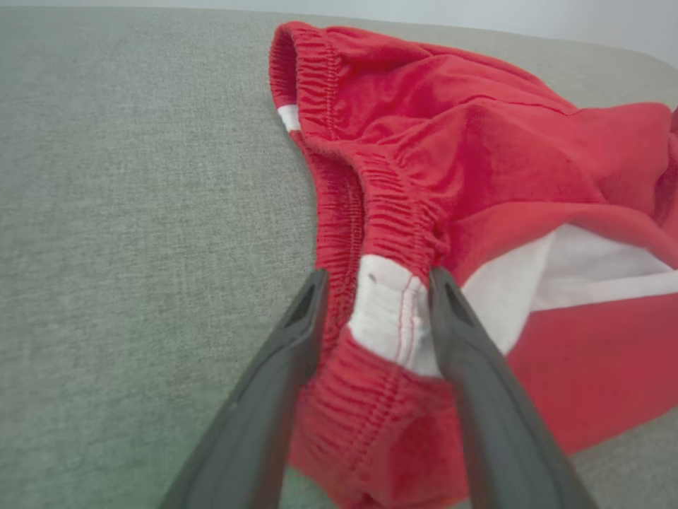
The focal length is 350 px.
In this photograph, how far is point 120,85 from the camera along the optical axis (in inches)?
7.56

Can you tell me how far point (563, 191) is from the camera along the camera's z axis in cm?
13.1

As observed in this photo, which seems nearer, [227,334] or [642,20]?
[227,334]

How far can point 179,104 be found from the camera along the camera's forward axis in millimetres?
187

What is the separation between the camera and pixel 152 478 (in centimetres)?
9.5

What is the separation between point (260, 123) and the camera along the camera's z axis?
0.184 m

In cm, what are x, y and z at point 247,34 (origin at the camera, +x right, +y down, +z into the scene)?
(-6.6, -16.0, 25.7)

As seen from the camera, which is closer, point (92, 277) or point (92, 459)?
point (92, 459)

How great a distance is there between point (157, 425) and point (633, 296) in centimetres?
17.9

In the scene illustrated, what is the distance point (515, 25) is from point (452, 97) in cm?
52.4

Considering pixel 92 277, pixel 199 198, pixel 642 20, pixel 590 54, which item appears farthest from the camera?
pixel 642 20

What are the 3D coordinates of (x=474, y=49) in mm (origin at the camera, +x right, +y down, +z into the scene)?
(126, -191, 310)

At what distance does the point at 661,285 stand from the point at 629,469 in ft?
0.248

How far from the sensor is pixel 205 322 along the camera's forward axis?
0.120m

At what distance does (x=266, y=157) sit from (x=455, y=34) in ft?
0.929

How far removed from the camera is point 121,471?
9.6 centimetres

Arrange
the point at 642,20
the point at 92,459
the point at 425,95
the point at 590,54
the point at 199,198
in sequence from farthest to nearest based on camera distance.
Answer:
the point at 642,20
the point at 590,54
the point at 425,95
the point at 199,198
the point at 92,459

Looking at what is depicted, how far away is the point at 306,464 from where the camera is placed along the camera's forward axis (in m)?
0.094

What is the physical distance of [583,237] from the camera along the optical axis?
4.83 inches

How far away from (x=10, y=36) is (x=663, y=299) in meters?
0.383

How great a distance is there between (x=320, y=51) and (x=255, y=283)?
0.394ft

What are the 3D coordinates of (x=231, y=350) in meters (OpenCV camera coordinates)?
(-0.036, 0.032, 0.116)

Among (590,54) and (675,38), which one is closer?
(590,54)
